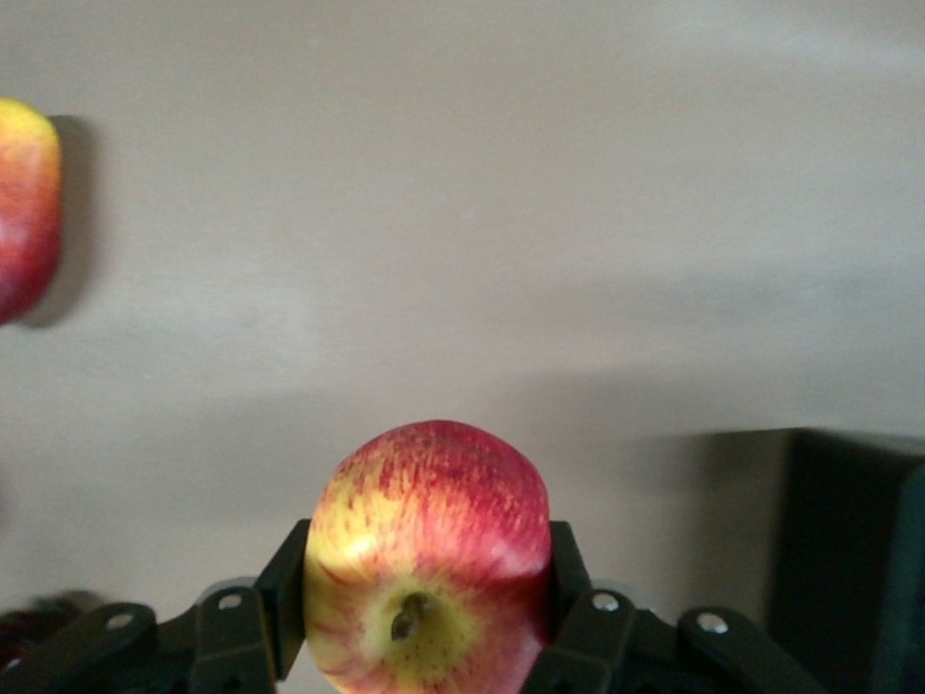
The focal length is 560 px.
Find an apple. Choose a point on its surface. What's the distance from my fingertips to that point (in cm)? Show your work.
Where the fingertips would meet: pixel (431, 565), depth ≈ 16.4 cm
Apple: pixel (428, 548), depth ≈ 12.3 cm
Forward = object depth − fingertip depth = 12.3 − 16.4 = -4.1 cm
Right of the fingertips ≈ 0.2 cm
Down from the fingertips ≈ -1.9 cm
Straight-line distance = √(forward² + right² + down²) = √((-4.1)² + 0.2² + (-1.9)²) = 4.5 cm
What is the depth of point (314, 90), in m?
0.314
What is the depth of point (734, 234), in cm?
31.8
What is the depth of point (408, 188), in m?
0.317
